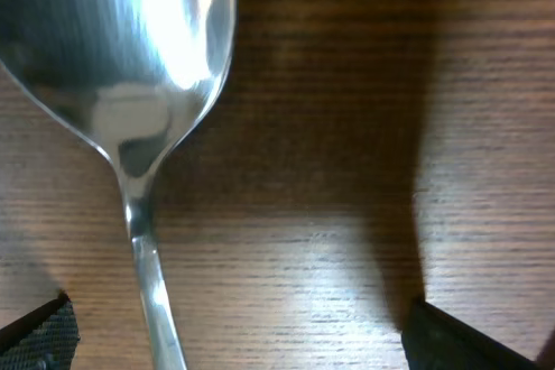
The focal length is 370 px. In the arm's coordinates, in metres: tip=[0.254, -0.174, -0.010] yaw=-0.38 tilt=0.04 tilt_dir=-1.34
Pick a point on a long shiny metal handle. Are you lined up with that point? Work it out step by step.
Long shiny metal handle: at (169, 364)
Where the gripper would land: (234, 315)
Error right in the image ≈ -0.019 m
Error up in the image ≈ -0.020 m
Image right, in the arm's axes = (cos(yaw), sin(yaw)) = (cos(-0.38), sin(-0.38)) = (0.929, -0.371)
Image up, in the arm's axes = (-sin(yaw), cos(yaw)) = (0.371, 0.929)
Move = error right × image right + error up × image up = -0.019 × (0.929, -0.371) + (-0.020) × (0.371, 0.929) = (-0.025, -0.012) m
Goal = tip + move = (0.254, -0.174) + (-0.025, -0.012) = (0.229, -0.186) m
Length of the move = √((-0.025)² + (-0.012)²) = 0.028 m
Lined up (within 0.02 m)? 0.028 ≥ 0.02, so no
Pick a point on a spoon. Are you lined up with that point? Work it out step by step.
Spoon: at (112, 51)
Where the gripper would land: (234, 315)
Error right in the image ≈ -0.020 m
Error up in the image ≈ 0.066 m
Image right, in the arm's axes = (cos(yaw), sin(yaw)) = (cos(-0.38), sin(-0.38)) = (0.929, -0.371)
Image up, in the arm's axes = (-sin(yaw), cos(yaw)) = (0.371, 0.929)
Move = error right × image right + error up × image up = -0.020 × (0.929, -0.371) + 0.066 × (0.371, 0.929) = (0.006, 0.069) m
Goal = tip + move = (0.254, -0.174) + (0.006, 0.069) = (0.260, -0.105) m
Length of the move = √(0.006² + 0.069²) = 0.069 m
Lined up (within 0.02 m)? 0.069 ≥ 0.02, so no
